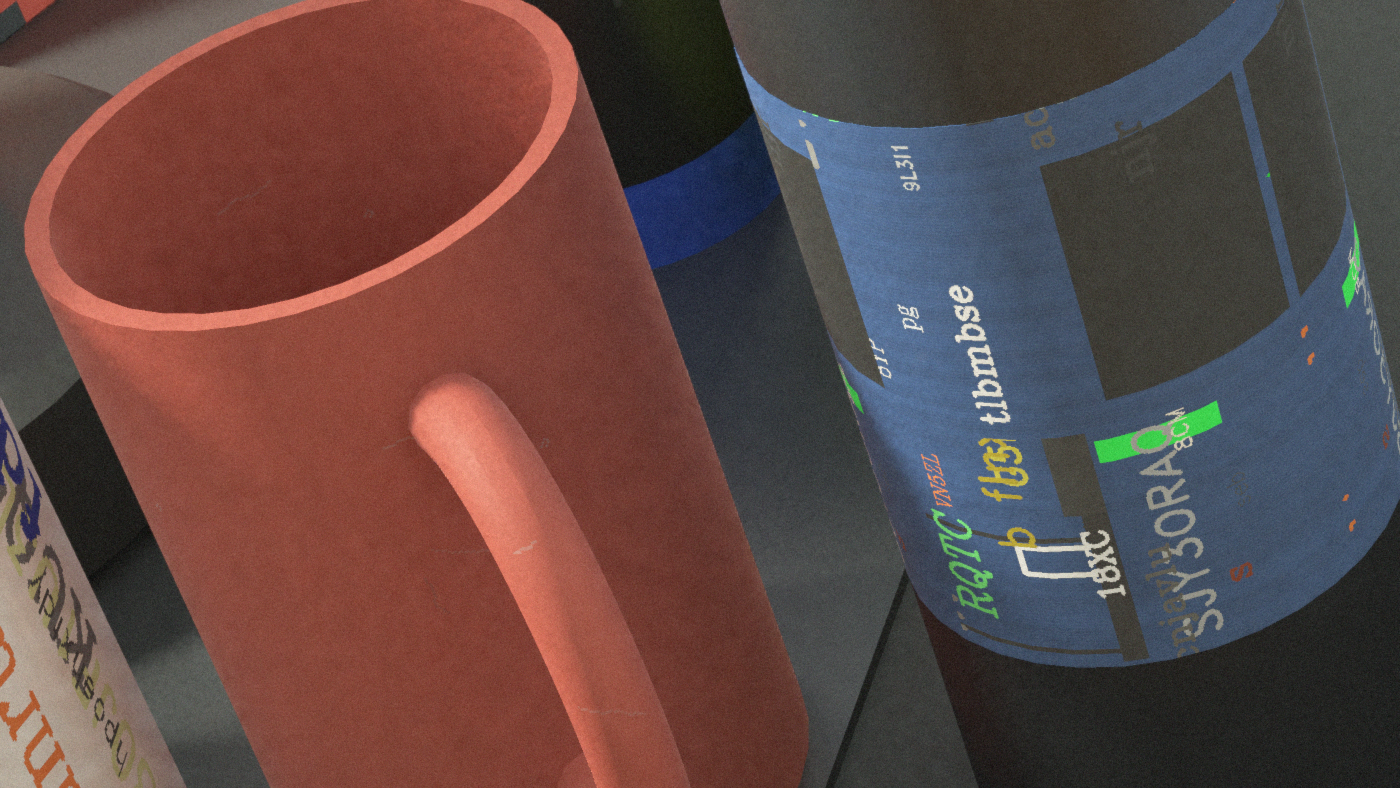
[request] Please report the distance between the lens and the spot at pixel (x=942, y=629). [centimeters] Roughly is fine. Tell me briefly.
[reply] Close to 50 cm.
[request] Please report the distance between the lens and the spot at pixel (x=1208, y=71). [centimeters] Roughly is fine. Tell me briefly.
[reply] Close to 44 cm.
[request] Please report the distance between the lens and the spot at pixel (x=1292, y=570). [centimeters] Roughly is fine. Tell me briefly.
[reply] Close to 48 cm.
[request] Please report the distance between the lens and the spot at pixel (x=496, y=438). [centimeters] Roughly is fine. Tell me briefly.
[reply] Close to 46 cm.
